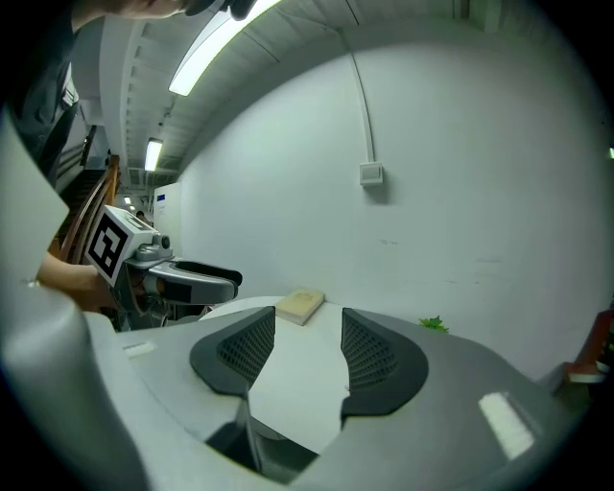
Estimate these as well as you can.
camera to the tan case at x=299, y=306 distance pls 57.9cm
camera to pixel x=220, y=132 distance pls 119.5cm
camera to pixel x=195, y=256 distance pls 174.9cm
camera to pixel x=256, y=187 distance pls 89.9cm
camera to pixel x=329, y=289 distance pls 68.2cm
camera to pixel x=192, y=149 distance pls 175.7cm
